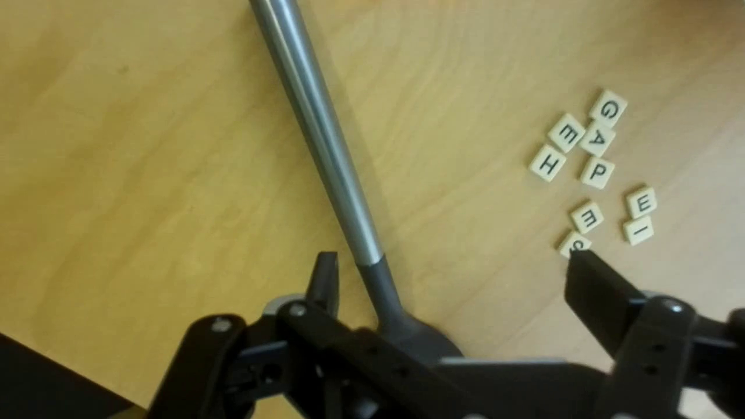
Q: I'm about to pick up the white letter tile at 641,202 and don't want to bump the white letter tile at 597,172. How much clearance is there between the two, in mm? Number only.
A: 23
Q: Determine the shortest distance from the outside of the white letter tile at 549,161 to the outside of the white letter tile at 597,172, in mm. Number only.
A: 19
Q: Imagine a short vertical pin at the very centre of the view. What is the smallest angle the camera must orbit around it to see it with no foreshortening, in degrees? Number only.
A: 67
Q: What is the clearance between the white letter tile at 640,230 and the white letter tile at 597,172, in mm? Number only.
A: 38
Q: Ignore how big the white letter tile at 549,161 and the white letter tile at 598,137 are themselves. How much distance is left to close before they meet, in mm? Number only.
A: 12
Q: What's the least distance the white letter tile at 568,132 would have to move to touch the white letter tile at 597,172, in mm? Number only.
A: 18
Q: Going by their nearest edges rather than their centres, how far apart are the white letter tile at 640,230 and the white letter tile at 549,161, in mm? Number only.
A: 74
